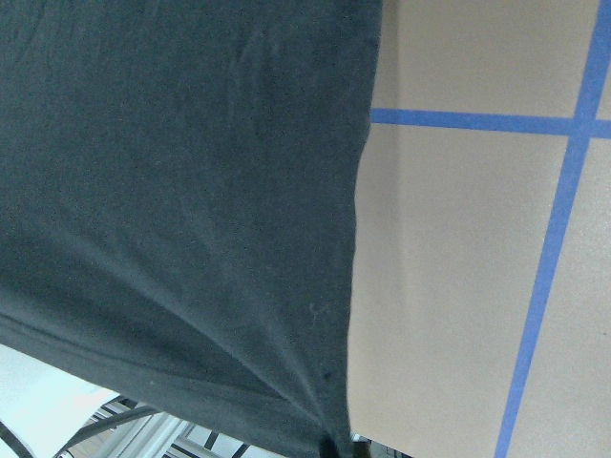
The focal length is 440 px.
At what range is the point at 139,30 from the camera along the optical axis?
0.868 ft

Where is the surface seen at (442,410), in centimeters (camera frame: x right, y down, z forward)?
(11.9, 16.1, 38.6)

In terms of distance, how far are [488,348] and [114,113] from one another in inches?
12.21

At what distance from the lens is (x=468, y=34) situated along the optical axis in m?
0.231

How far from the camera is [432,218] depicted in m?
0.300

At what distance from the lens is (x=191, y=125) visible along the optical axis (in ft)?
0.829

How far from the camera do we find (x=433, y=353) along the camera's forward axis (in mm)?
362

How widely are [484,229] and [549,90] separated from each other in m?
0.094

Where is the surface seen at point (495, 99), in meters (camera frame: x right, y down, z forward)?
(0.103, -0.070, 0.242)

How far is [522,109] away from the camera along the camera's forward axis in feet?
0.781

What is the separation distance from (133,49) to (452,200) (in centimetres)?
22.0

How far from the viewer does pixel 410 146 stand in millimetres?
277

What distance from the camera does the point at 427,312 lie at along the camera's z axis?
345 mm

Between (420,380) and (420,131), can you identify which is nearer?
(420,131)

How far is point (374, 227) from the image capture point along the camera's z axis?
325 millimetres

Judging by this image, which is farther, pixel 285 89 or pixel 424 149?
pixel 424 149

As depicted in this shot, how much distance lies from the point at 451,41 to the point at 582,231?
0.433 ft

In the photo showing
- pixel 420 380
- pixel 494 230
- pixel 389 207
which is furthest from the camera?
pixel 420 380

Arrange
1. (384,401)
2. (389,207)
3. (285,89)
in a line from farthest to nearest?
(384,401) > (389,207) > (285,89)

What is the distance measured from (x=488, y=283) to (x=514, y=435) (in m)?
0.151

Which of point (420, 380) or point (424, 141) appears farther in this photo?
point (420, 380)

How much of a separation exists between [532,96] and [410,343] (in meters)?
0.217

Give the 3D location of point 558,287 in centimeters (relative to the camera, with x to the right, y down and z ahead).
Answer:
(16.1, 3.8, 28.2)
